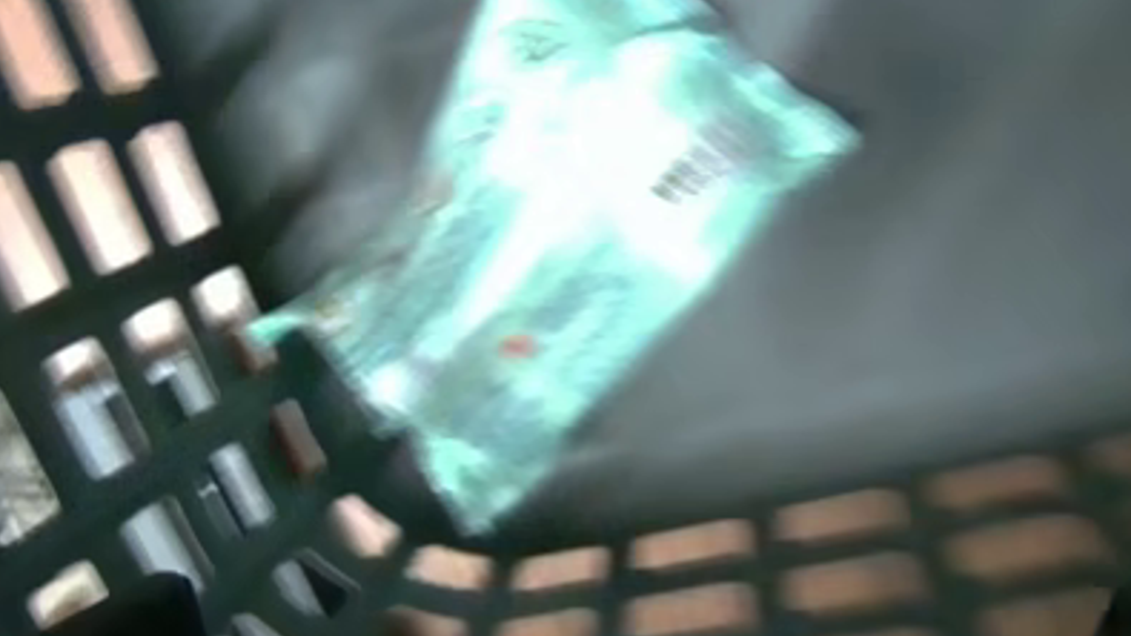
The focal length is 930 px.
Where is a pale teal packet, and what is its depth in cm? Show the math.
Position in the image: (625, 144)
Edge pixels: (353, 385), (704, 7)
Size in the image = √((704 − 353)² + (385 − 7)²) = 516 px
Physical size ≈ 11.5 cm
Distance from the camera = focal length × physical size ÷ size in the image = 930 × 11.5 ÷ 516 = 20.7 cm
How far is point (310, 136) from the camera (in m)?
0.224
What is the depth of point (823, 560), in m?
0.204
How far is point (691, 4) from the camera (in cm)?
20.2
